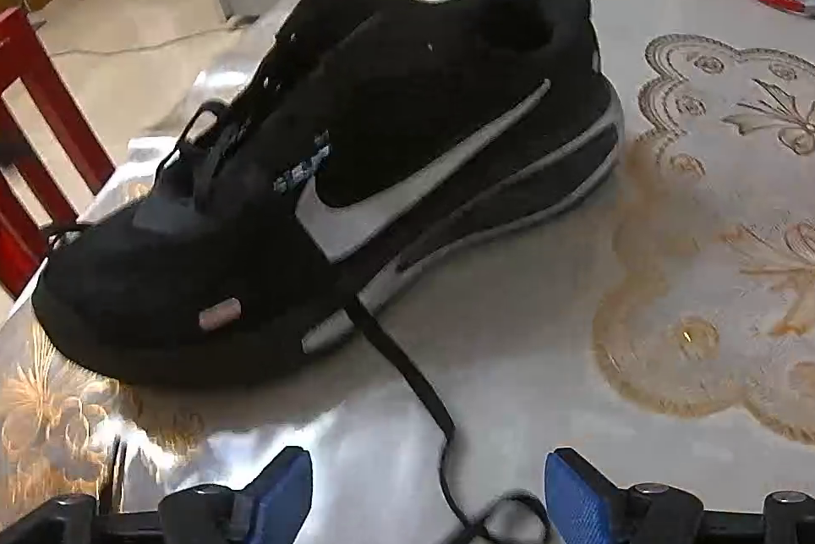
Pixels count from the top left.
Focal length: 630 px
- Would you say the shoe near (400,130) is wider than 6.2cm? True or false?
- True.
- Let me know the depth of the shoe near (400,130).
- About 0.225m.
